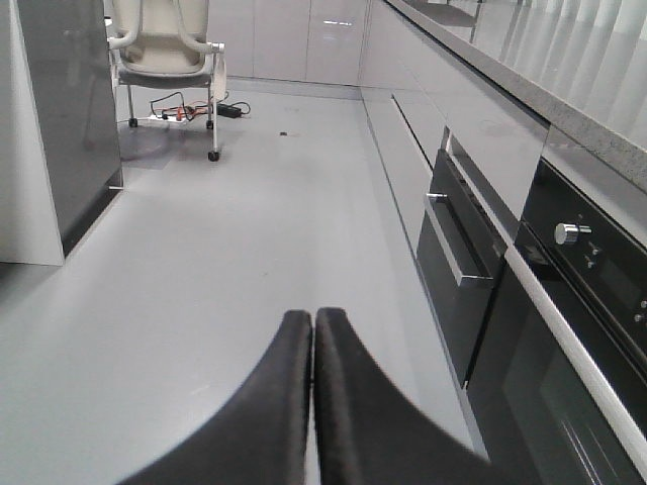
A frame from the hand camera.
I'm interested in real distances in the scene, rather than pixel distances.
Please determine how far apart point <248, 247> and point <446, 437> are.
Answer: 183 cm
Range to point <595, 470>?
Answer: 66 cm
How much further from the lens than point <425, 461> is point <248, 247>?
Answer: 182 cm
dist point <595, 470> to point <349, 98>?
Answer: 355 cm
